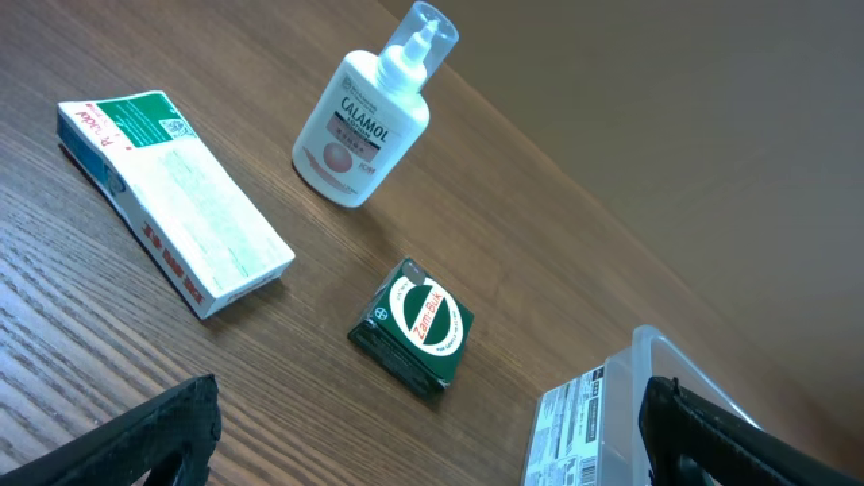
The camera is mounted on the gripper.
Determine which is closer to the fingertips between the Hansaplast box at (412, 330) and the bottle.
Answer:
the Hansaplast box
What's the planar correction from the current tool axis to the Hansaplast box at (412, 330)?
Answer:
left 0.4 inches, down 3.3 inches
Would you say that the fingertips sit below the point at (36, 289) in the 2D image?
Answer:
yes
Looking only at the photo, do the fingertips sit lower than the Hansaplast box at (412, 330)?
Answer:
yes
